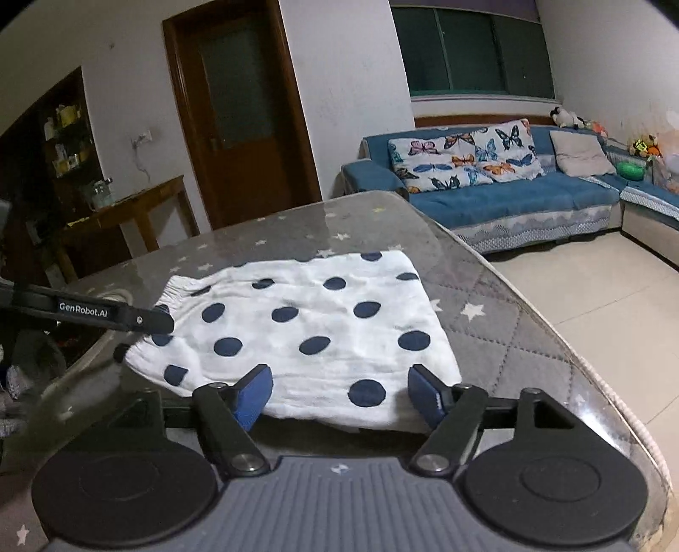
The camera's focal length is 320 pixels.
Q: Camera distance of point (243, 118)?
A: It's 2102mm away.
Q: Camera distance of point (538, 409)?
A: It's 75mm away.
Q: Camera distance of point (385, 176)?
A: It's 1435mm away.
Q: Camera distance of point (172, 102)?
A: It's 1747mm away.
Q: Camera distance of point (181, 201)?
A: It's 2116mm away.
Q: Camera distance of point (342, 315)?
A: It's 229mm away.
